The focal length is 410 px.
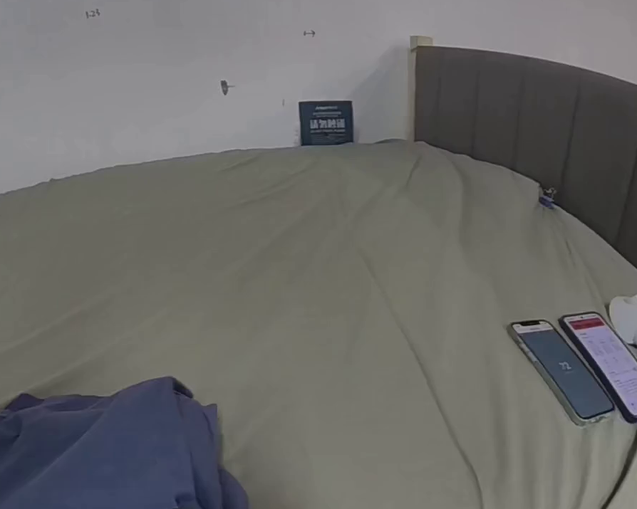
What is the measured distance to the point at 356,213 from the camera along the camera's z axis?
2.219 ft

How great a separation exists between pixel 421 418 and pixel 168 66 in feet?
3.69

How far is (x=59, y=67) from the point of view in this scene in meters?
0.94

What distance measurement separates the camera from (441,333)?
1.389ft

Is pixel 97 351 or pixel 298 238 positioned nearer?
pixel 97 351

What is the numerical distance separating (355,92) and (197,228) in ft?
2.89

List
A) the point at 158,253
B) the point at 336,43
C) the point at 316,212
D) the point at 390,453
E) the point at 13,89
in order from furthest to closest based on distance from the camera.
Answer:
the point at 336,43
the point at 13,89
the point at 316,212
the point at 158,253
the point at 390,453

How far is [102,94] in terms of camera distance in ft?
3.35

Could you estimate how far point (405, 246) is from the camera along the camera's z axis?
0.58 metres

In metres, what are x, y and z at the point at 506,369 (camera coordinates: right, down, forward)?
(0.198, 0.102, 0.385)

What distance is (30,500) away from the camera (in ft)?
0.54

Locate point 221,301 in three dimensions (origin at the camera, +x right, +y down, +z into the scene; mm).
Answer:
(-107, 52, 440)

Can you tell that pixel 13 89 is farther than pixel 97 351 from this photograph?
Yes

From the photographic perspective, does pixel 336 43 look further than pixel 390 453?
Yes

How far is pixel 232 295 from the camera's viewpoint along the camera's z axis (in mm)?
450

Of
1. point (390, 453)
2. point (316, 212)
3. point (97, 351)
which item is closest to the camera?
point (390, 453)

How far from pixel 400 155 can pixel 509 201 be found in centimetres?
35.2

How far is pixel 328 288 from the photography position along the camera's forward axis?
47.8 centimetres

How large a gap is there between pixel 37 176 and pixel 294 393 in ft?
3.77

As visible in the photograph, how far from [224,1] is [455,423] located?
3.878 feet

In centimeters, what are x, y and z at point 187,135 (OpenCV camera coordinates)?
(-37.0, -37.1, 116.3)

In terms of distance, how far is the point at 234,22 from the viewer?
1076 mm

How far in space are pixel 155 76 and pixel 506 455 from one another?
46.75 inches
